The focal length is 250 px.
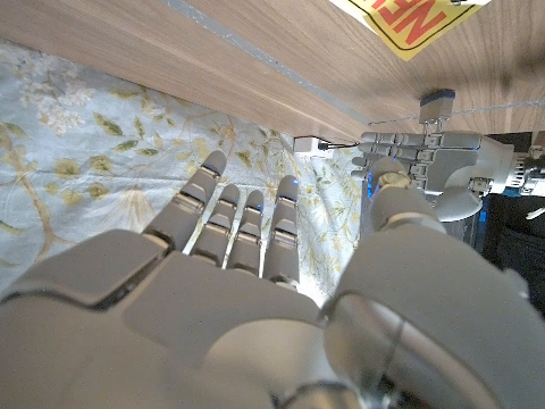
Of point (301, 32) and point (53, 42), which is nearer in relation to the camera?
point (301, 32)

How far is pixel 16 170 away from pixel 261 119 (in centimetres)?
48.9

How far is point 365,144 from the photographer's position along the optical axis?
0.453 metres

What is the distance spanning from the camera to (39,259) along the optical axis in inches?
14.79

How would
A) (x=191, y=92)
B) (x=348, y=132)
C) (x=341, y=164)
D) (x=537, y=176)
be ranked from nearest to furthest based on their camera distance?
(x=537, y=176) < (x=191, y=92) < (x=348, y=132) < (x=341, y=164)

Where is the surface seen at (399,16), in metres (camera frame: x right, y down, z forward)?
(0.120, -0.166, 0.253)

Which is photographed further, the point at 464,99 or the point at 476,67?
the point at 464,99

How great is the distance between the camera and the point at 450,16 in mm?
242

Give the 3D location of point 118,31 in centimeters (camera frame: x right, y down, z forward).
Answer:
(-19.2, -19.9, 31.3)

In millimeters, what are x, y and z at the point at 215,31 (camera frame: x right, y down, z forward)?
(-68, -189, 302)

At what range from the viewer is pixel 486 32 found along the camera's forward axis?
0.278m

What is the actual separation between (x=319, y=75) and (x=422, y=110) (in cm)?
20.4

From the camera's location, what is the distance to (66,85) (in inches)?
15.26

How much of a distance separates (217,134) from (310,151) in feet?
1.135

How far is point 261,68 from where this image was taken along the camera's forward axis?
386 millimetres

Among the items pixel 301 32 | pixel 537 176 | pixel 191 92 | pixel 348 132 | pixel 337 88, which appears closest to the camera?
pixel 301 32

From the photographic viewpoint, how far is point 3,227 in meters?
0.352

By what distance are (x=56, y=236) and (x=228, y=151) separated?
14.23 inches

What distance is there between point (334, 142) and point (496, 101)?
0.474 meters

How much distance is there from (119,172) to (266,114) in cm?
34.1

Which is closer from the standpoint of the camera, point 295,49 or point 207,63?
point 295,49

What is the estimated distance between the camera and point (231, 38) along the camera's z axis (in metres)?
0.314

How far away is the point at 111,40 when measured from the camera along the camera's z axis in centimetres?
33.4
